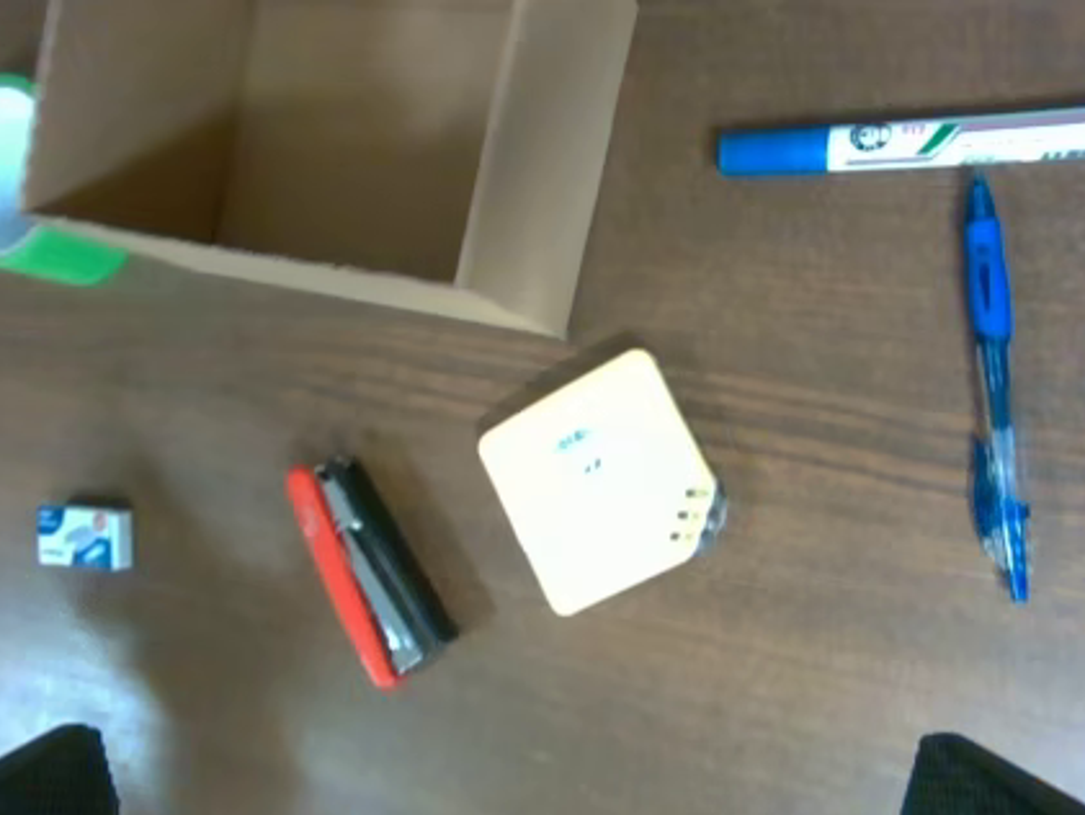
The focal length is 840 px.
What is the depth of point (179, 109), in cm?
36.4
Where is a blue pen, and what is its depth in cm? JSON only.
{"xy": [998, 506], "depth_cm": 28.0}
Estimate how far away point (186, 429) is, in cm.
41.4
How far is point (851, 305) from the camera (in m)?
0.303
